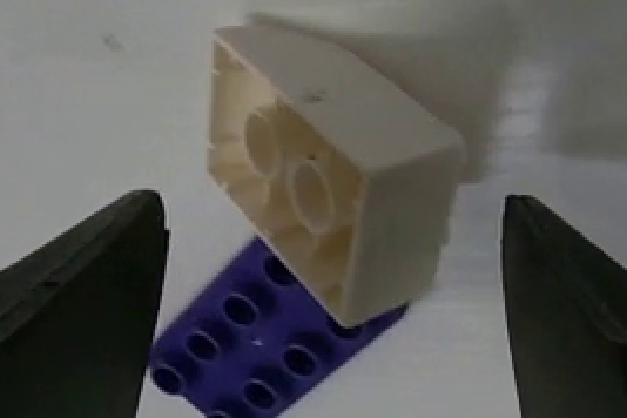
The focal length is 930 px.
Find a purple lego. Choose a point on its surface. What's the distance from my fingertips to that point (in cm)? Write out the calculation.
Where the fingertips would meet: pixel (329, 215), depth: about 14.9 cm
Purple lego: pixel (254, 344), depth: about 19.1 cm
Forward = object depth - fingertip depth = 19.1 - 14.9 = 4.2 cm
Right of the fingertips: about -1.7 cm
Down from the fingertips: about 3.2 cm
Straight-line distance = sqrt(forward^2 + right^2 + down^2) = sqrt(4.2^2 + (-1.7)^2 + 3.2^2) = 5.5 cm
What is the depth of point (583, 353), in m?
0.090
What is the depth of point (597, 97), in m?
0.152
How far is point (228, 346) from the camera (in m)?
0.195
